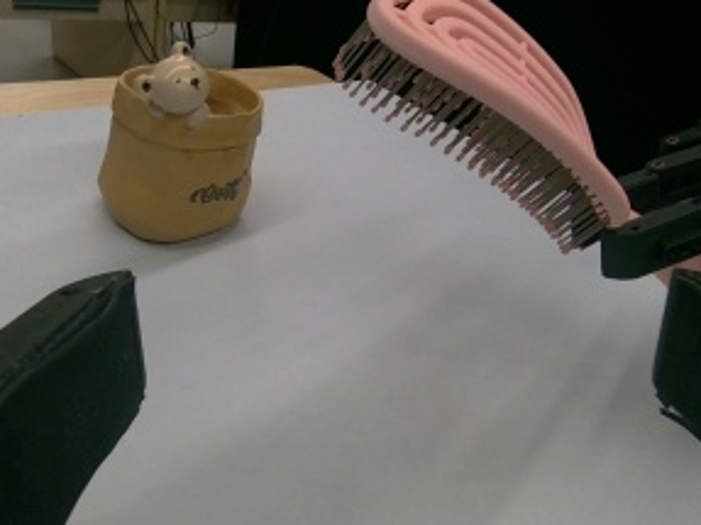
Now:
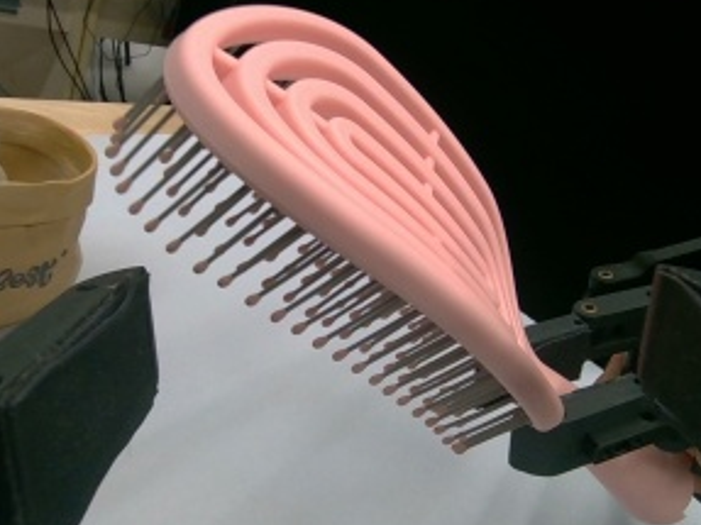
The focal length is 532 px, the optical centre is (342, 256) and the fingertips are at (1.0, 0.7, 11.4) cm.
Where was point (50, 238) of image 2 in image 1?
[237, 159]
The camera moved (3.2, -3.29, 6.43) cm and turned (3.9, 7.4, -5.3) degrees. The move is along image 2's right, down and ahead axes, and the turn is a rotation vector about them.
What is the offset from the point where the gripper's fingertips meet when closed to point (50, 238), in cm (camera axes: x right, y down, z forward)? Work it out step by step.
Same point in image 1: (237, 159)
Lens distortion: small
Corrected for the turn = (237, 159) rotated by (-3.9, -7.4, 5.3) degrees = (173, 181)
Disparity in x = 173 − 50 = 123 px
Pixels from centre = 173 − 342 = -169 px
Depth = (focal length × move right − pixels from centre × move ahead) ÷ disparity = (532 × 3.2 − (-169) × 6.43) ÷ 123 = (1702.4 − (-1086.67)) ÷ 123 = 2789.07 ÷ 123 = 22.7 cm
Right of the camera = (x − centre x) × depth ÷ focal length = (50 − 342) × 22.7 ÷ 532 = -12.5 cm
Down from the camera = (y − centre y) × depth ÷ focal length = (238 − 256) × 22.7 ÷ 532 = -0.8 cm
Offset = (right, down, depth) − fingertips = (-12.5, -0.8, 22.7) − (1.0, 0.7, 11.4) = (-13.5, -1.5, 11.3) cm
Is that point where the fingertips would close? no
